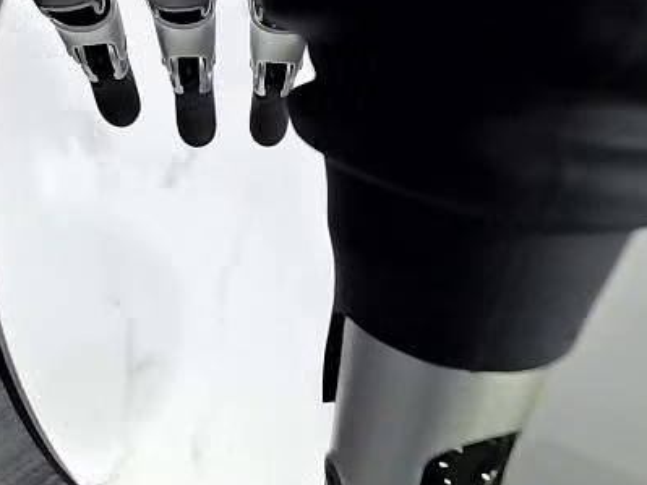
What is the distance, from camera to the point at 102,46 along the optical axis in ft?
0.424

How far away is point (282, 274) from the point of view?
0.514 meters

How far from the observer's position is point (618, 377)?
917 millimetres

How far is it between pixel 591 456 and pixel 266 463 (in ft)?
2.462

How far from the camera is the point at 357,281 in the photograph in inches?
2.66

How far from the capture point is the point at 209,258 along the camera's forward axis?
1.372 ft

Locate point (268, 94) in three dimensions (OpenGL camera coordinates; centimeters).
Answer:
(-1.9, 5.0, -16.1)

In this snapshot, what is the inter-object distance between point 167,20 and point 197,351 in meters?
0.318

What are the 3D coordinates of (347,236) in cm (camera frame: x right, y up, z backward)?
(0.3, 0.1, -6.6)

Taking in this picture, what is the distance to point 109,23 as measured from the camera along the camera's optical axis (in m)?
0.121

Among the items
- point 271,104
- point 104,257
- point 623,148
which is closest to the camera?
point 623,148

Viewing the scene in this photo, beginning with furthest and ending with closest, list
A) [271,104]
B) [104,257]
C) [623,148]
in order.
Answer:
[104,257]
[271,104]
[623,148]

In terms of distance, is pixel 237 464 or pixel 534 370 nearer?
pixel 534 370

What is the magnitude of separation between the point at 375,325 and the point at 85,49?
0.113 m

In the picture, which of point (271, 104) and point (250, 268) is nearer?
point (271, 104)

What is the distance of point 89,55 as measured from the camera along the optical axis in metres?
0.130

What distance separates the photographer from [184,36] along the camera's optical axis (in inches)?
5.71

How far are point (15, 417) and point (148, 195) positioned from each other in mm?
576

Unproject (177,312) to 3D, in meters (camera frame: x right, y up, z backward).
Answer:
(-0.116, -0.055, -0.386)

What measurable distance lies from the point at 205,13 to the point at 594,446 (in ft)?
3.534

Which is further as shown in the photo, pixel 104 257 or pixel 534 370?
pixel 104 257

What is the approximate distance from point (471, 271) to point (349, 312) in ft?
0.072

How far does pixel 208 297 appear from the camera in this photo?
1.375ft
